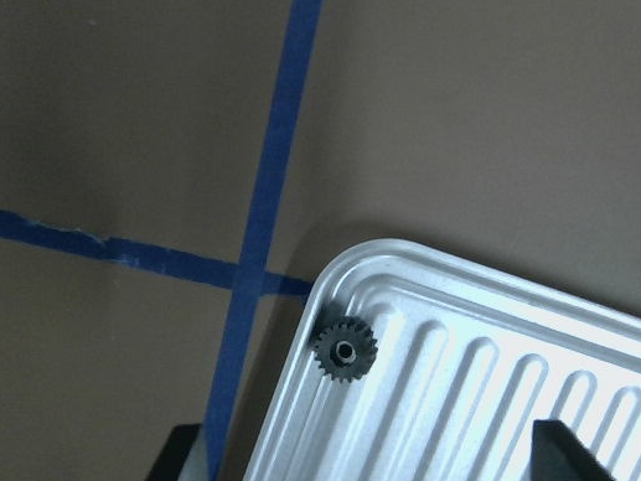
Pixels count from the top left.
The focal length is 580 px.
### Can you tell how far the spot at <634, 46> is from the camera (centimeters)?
That's 20.1 centimeters.

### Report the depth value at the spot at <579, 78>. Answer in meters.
I'd estimate 0.202 meters.

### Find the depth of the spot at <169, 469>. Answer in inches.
I'd say 4.9 inches.

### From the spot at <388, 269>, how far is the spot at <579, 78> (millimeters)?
95 millimeters

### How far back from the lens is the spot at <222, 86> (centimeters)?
20.0 centimeters, roughly.

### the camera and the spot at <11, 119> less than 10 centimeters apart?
nope

